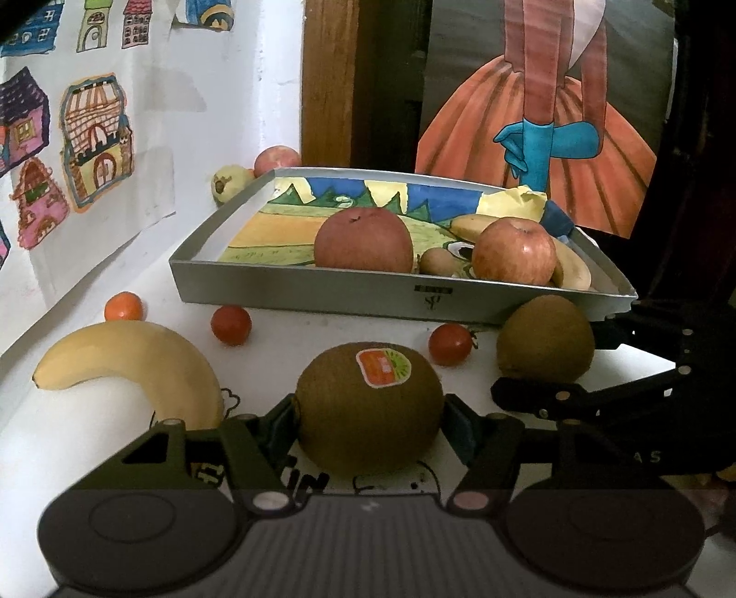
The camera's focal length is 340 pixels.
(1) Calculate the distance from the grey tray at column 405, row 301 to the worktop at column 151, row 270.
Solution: 23.4 cm
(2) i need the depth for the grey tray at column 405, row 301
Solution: The camera is 21.7 cm from the grey tray at column 405, row 301.
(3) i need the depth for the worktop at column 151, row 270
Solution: It's 26.7 cm away.
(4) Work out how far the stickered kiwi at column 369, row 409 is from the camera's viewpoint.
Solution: Maybe 11.9 cm.
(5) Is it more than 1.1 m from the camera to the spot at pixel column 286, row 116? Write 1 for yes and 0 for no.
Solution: 0
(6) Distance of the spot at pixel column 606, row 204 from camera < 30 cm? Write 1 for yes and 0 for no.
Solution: 0
